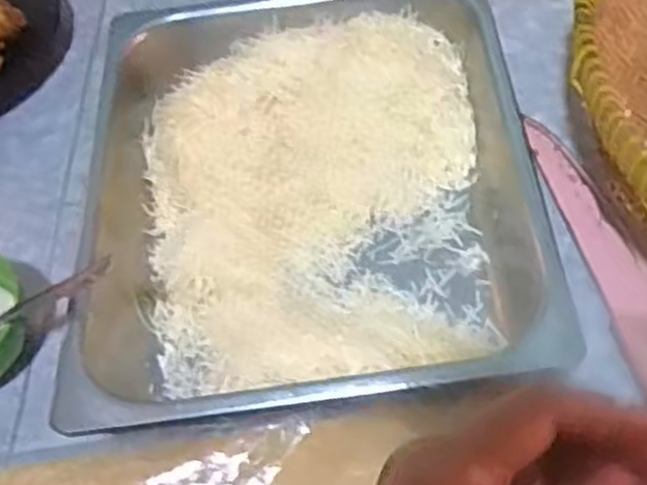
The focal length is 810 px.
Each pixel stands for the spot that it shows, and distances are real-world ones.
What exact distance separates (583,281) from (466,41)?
19.6 cm

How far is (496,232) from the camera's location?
483 millimetres

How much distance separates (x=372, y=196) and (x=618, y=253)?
15.7cm

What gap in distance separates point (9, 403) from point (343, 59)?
298mm

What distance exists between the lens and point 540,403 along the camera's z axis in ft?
0.783

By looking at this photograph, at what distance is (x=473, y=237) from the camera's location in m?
0.497

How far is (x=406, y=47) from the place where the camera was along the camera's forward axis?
557 millimetres

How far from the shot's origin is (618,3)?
524mm

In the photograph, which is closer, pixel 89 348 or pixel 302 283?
pixel 89 348

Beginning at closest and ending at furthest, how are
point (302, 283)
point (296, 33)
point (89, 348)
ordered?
point (89, 348) → point (302, 283) → point (296, 33)

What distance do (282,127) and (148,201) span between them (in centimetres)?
9.9

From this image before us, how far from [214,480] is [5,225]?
260mm

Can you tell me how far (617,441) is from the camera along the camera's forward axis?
246mm

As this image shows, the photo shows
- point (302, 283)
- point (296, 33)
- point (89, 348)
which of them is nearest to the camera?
point (89, 348)

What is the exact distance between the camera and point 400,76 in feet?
1.801

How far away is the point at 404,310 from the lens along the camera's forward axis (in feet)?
1.545

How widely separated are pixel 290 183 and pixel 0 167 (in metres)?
0.227

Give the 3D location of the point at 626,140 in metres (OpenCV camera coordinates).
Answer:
(0.152, -0.051, 0.395)

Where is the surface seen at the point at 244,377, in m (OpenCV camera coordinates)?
(-0.042, 0.073, 0.440)

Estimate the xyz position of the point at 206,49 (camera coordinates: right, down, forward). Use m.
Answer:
(-0.079, -0.133, 0.576)

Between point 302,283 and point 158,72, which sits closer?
point 302,283

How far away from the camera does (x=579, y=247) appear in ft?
1.560
